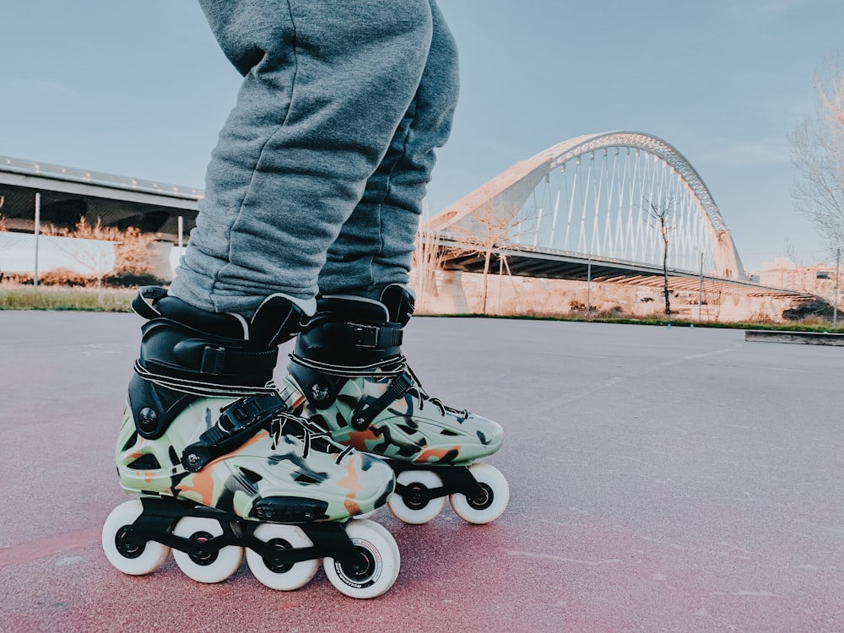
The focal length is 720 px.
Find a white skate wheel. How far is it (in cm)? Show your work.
Location: (368, 563)
Endpoints: (349, 597), (382, 526)
Size in the image = sqrt((382 - 349)^2 + (597 - 526)^2) = 78 px
Physical size ≈ 7.8 cm
Depth = focal length * physical size / size in the image = 720 * 7.8 / 78 = 72.0 cm
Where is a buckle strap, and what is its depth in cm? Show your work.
Location: (222, 358)
Endpoints: (171, 353), (275, 362)
Size in the image = sqrt((275 - 171)^2 + (362 - 353)^2) = 104 px
Physical size ≈ 11.6 cm
Depth = focal length * physical size / size in the image = 720 * 11.6 / 104 = 80.3 cm
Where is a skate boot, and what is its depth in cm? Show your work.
Location: (239, 462)
Endpoints: (132, 305), (353, 597)
Size in the image = sqrt((353 - 132)^2 + (597 - 305)^2) = 366 px
Physical size ≈ 39.1 cm
Depth = focal length * physical size / size in the image = 720 * 39.1 / 366 = 76.9 cm
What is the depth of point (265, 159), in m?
0.794
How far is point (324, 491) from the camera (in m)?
0.742
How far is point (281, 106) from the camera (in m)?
0.791
